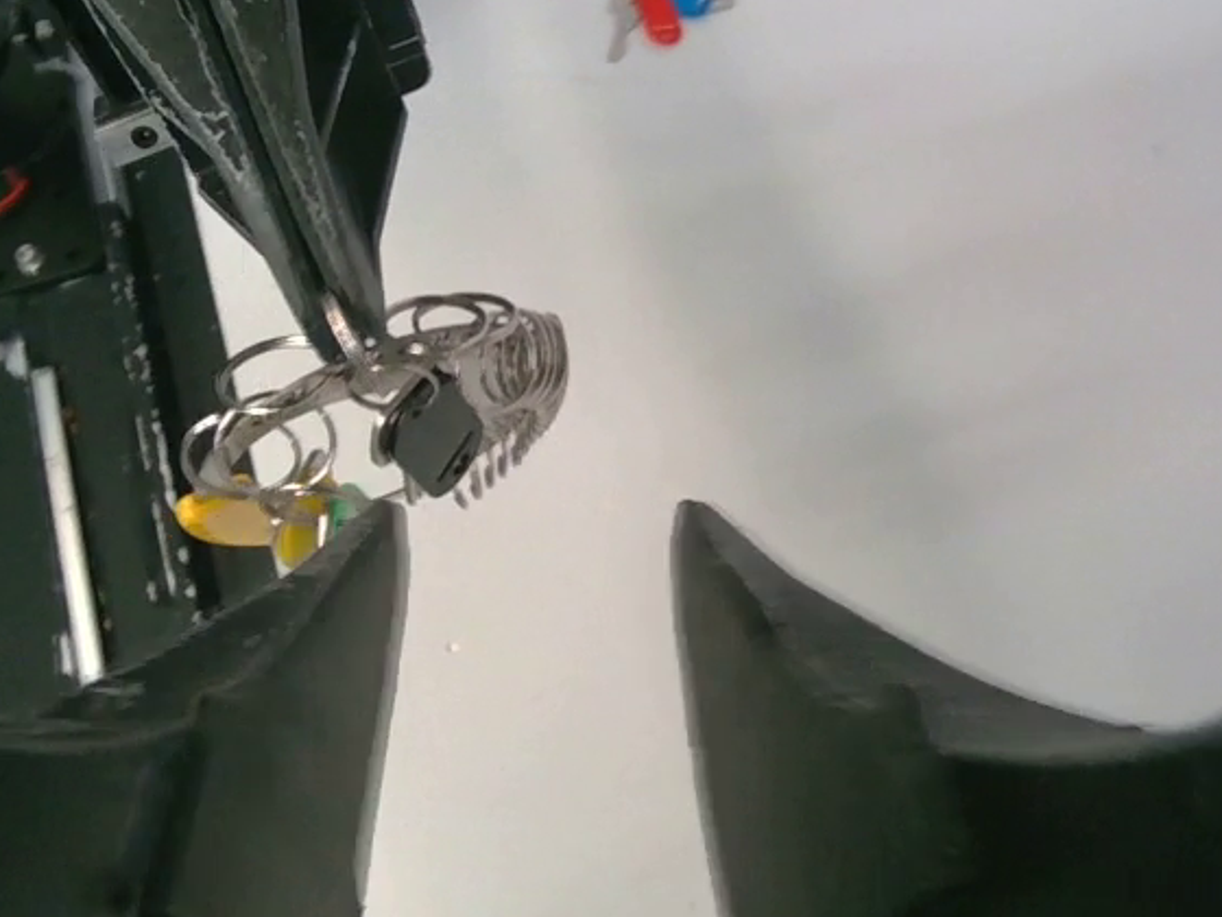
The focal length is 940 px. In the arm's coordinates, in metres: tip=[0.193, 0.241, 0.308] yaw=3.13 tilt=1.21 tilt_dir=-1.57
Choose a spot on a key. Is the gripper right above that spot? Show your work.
Key: at (433, 422)
Spot straight below the gripper: (570, 653)
Error right in the image ≈ -0.020 m
Error up in the image ≈ 0.024 m
Image right, in the arm's axes = (cos(yaw), sin(yaw)) = (cos(3.13), sin(3.13)) = (-1.000, 0.012)
Image up, in the arm's axes = (-sin(yaw), cos(yaw)) = (-0.012, -1.000)
Move = error right × image right + error up × image up = -0.020 × (-1.000, 0.012) + 0.024 × (-0.012, -1.000) = (0.020, -0.024) m
Goal = tip + move = (0.193, 0.241) + (0.020, -0.024) = (0.213, 0.217) m
Distance to move = √(0.020² + (-0.024)²) = 0.031 m
Lined up (within 0.02 m)? 0.031 ≥ 0.02, so no
